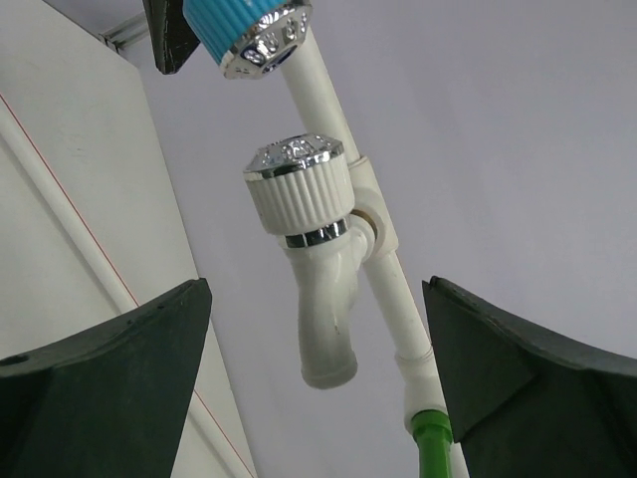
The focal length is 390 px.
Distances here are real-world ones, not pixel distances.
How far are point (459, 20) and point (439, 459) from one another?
0.707 metres

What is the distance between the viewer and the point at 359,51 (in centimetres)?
71.5

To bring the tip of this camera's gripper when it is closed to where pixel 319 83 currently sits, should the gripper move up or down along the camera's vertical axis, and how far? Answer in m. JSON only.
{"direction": "up", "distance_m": 0.111}

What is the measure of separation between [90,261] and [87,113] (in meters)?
0.275

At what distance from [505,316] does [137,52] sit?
37.43 inches

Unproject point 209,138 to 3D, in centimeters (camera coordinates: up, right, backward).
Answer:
(21.2, -22.2, -78.0)

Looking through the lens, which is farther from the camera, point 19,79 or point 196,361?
point 19,79

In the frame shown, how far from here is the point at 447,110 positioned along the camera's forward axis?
673 mm

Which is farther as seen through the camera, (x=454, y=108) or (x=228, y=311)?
(x=228, y=311)

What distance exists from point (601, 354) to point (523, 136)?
660mm

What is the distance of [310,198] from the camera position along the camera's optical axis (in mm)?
135

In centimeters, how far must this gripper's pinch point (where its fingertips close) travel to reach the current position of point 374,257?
10.9

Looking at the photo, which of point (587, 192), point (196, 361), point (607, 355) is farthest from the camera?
point (587, 192)

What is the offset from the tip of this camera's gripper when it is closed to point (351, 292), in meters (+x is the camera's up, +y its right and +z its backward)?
(-0.001, 0.014, 0.000)

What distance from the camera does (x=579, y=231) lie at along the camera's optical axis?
2.019ft

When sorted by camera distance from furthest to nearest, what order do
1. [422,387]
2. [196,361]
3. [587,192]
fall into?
[587,192]
[422,387]
[196,361]

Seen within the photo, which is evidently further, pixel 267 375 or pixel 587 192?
pixel 267 375

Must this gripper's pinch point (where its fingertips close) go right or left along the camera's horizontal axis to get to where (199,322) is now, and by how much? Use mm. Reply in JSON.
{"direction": "left", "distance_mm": 41}

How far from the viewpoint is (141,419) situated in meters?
0.094

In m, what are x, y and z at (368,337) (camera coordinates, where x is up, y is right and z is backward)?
(-0.164, 0.087, -0.687)

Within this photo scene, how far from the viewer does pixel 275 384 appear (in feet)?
2.375

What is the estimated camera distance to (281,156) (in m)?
0.133

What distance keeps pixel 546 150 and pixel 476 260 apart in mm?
212

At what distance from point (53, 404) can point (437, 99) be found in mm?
722

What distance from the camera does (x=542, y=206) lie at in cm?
63.0

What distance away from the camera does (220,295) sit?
758mm

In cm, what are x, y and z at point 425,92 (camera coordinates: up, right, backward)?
(26.9, 18.7, -68.4)
